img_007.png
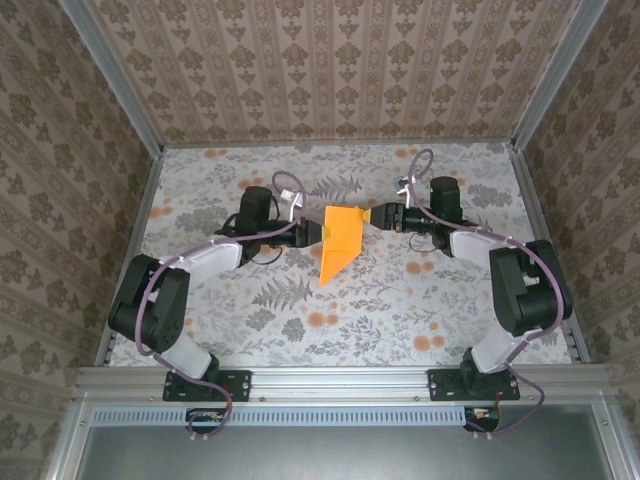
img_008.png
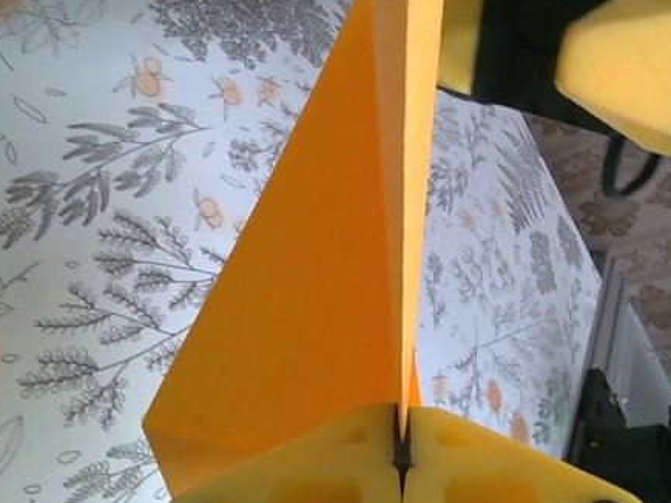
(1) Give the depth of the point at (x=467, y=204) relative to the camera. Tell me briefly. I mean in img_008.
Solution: Depth: 18.4 inches.
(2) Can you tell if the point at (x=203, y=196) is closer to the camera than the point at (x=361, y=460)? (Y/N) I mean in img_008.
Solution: N
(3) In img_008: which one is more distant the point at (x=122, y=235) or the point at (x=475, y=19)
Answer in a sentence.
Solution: My answer is the point at (x=122, y=235).
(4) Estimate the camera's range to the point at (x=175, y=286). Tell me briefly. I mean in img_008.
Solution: About 9.9 inches.
